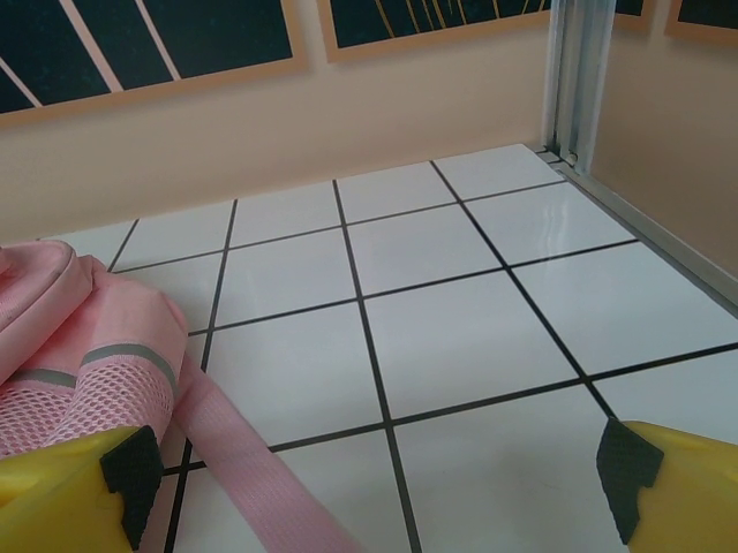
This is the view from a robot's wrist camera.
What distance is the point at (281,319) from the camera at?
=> 11.6 inches
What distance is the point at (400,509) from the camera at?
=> 7.3 inches
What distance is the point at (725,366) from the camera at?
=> 8.6 inches
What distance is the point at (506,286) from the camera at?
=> 11.4 inches
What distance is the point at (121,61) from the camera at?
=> 15.8 inches
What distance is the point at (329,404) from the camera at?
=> 9.2 inches
